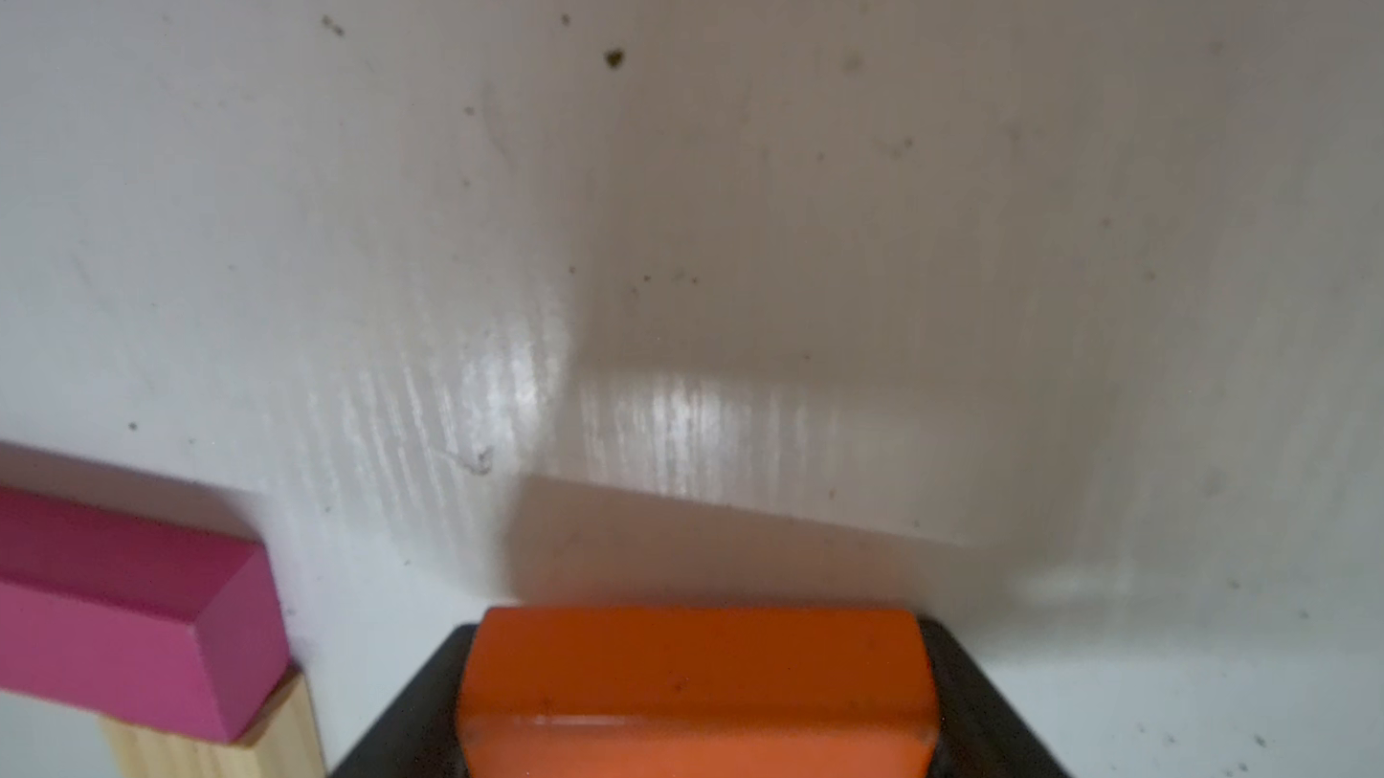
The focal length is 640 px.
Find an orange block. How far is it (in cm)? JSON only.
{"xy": [633, 719], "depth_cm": 8.0}
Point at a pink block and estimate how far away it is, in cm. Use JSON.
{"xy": [116, 614], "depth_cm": 9.4}
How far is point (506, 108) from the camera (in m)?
0.07
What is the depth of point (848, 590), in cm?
9.6
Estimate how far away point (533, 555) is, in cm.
10.0
